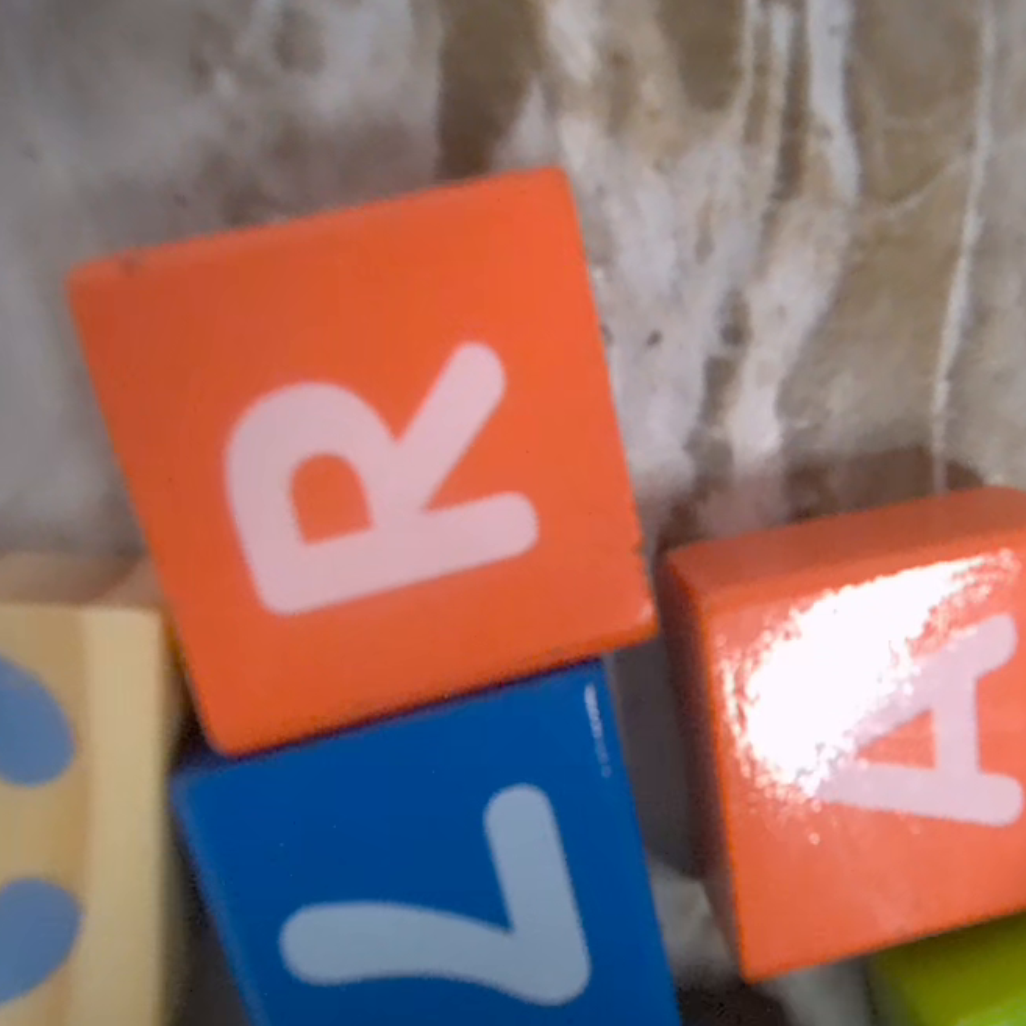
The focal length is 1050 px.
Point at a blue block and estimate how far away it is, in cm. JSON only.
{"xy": [423, 855], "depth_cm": 7.2}
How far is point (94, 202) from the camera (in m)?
0.072
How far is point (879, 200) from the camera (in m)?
0.083
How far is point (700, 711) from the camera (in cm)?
7.7
